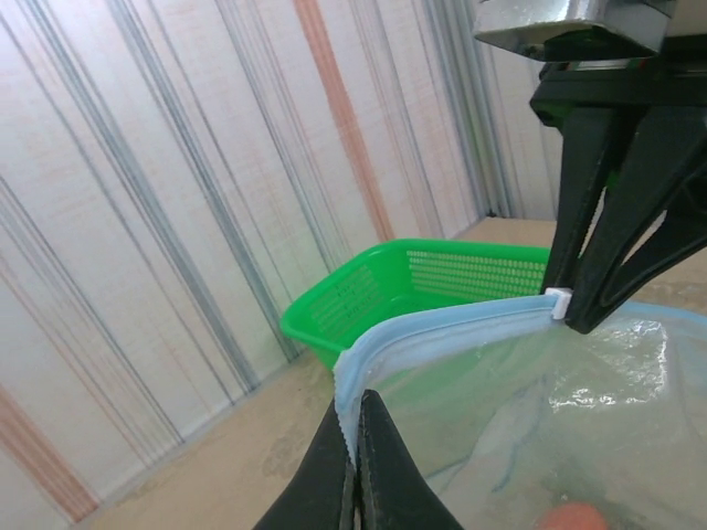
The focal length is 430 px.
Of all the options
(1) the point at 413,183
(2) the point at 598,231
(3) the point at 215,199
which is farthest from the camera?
(1) the point at 413,183

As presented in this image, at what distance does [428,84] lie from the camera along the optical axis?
2.739 ft

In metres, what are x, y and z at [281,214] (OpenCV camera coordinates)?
(-0.108, -0.075, 0.686)

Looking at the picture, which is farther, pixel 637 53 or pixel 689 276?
pixel 689 276

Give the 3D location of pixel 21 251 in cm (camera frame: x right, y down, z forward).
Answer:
(-38.1, -1.3, 49.5)

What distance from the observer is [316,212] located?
72.3 centimetres

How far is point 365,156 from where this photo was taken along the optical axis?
2.521ft

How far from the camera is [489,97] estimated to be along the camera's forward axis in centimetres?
85.6

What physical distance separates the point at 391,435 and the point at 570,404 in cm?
13.4

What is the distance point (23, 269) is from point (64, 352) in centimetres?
11.2

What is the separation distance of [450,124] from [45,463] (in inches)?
34.21

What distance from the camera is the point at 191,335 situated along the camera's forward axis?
62.3 cm

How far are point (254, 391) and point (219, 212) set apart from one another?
0.938 ft

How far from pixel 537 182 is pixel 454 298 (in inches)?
14.78

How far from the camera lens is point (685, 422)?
0.168 metres

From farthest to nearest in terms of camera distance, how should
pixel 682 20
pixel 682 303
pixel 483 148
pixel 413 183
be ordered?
pixel 483 148, pixel 413 183, pixel 682 303, pixel 682 20

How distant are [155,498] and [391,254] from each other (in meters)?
0.471

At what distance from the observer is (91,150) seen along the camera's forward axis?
0.524 m

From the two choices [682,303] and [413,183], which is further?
[413,183]

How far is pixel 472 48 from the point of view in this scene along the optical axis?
82.3 cm

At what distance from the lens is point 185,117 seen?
58.3cm

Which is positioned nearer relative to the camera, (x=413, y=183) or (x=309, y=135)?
(x=309, y=135)

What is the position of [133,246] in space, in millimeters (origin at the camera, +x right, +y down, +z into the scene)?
(-284, -20, 564)
